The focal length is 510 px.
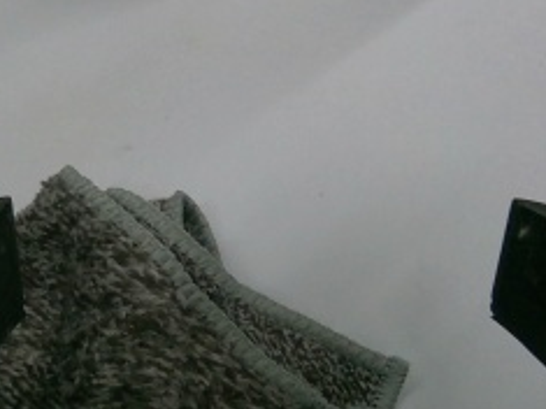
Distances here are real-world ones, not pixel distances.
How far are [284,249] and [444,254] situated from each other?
0.166 feet

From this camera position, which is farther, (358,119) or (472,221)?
(358,119)

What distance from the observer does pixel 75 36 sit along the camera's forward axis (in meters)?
0.25

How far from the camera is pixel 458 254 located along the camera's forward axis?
6.63 inches

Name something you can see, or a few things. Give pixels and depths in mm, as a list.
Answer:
- grey cloth (184, 356): 121 mm

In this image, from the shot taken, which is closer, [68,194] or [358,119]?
[68,194]

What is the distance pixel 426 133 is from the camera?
0.646 ft

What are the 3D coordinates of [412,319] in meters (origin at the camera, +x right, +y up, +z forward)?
(0.041, -0.034, 0.158)

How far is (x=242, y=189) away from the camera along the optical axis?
18.8 cm

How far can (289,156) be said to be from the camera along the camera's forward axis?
19.5 cm

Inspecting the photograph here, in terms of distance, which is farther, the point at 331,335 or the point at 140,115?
the point at 140,115

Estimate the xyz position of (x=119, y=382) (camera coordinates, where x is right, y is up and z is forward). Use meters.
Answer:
(-0.034, -0.039, 0.110)

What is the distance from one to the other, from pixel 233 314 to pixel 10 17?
0.746ft

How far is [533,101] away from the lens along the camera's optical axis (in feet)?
0.66

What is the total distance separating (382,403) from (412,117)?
0.361 feet

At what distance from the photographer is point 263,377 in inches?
5.08

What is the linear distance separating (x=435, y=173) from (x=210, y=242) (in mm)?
85

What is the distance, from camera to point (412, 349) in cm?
15.3
